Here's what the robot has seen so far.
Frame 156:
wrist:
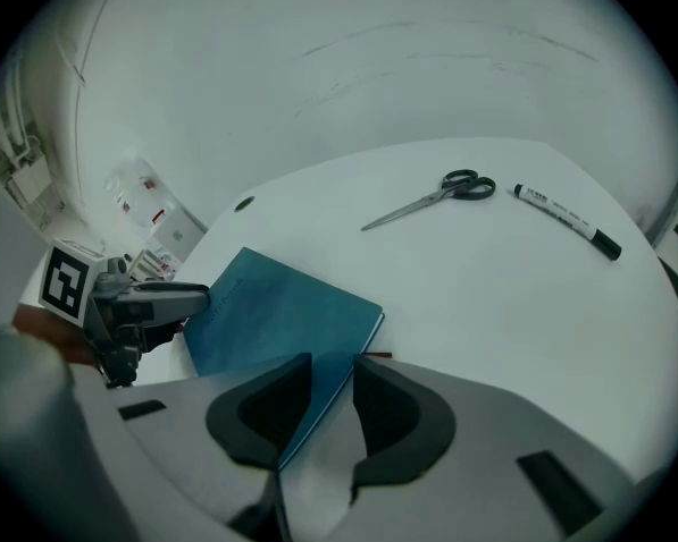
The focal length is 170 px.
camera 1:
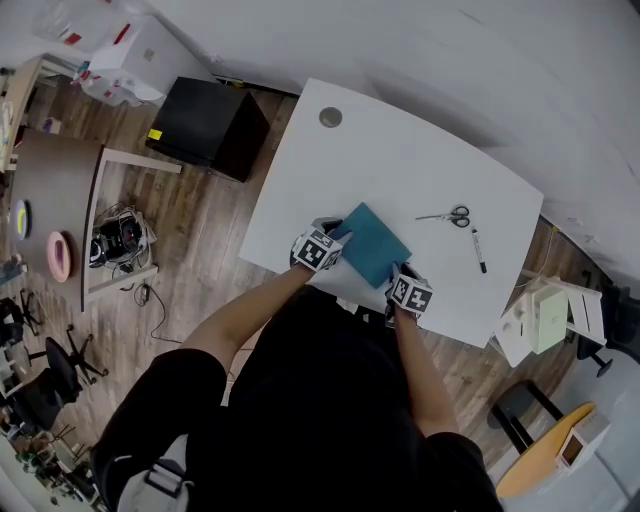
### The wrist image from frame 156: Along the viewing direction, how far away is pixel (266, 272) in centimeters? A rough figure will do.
Roughly 17 centimetres from the viewpoint.

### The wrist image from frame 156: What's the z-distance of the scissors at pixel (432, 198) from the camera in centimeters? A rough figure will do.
That's 19 centimetres.

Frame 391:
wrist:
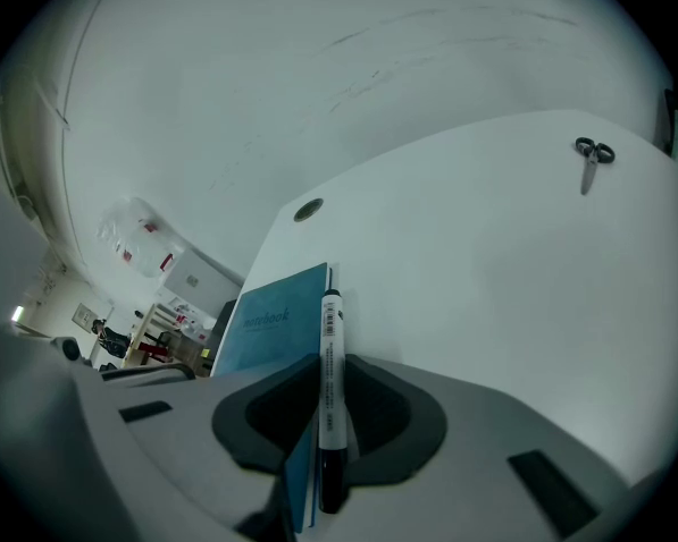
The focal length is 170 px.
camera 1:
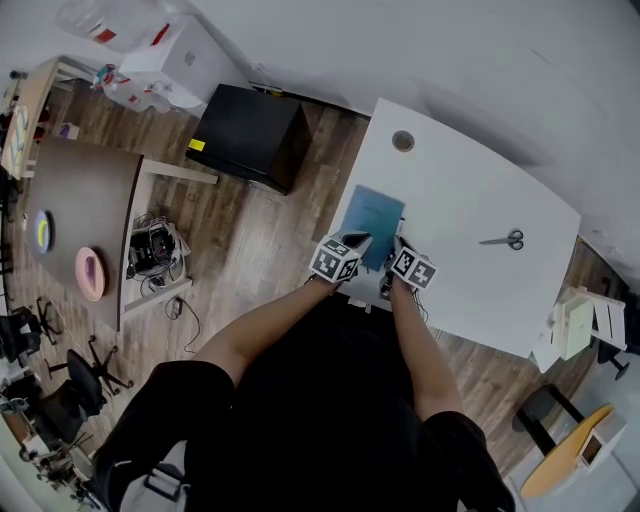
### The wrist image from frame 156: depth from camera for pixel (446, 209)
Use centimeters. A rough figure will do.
Somewhere near 17 centimetres.

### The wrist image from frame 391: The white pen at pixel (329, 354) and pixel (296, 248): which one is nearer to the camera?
The nearer one is the white pen at pixel (329, 354).

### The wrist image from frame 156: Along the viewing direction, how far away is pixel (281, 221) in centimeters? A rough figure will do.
Somewhere near 28 centimetres.

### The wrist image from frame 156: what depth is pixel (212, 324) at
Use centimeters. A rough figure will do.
I'd say 15 centimetres.

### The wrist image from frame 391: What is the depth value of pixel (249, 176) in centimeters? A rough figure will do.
I'd estimate 55 centimetres.

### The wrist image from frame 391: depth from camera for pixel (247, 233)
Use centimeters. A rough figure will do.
75 centimetres, roughly.

